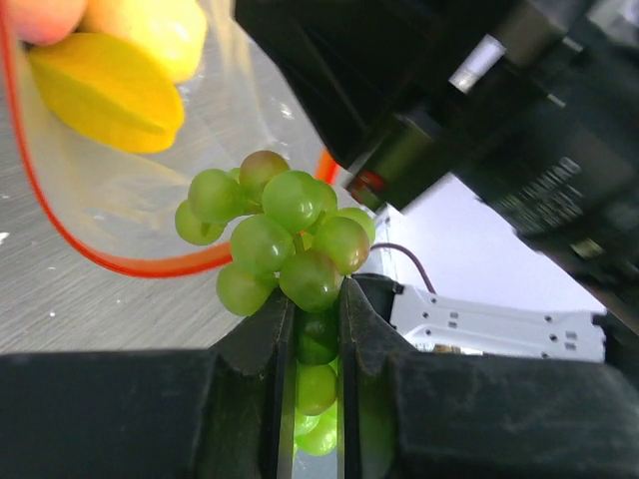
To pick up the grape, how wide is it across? 0.018 m.
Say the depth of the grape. 0.124 m.
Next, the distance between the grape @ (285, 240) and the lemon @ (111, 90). 0.186 m.
